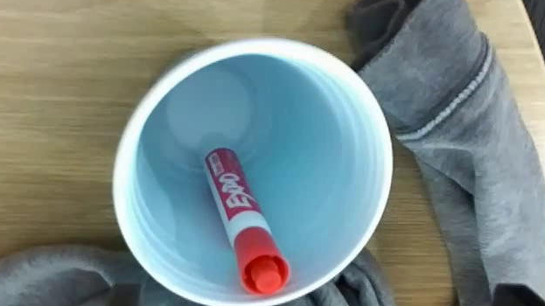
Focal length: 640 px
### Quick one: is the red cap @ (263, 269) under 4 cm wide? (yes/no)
Yes.

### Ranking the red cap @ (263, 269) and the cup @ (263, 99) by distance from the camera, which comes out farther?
The cup.

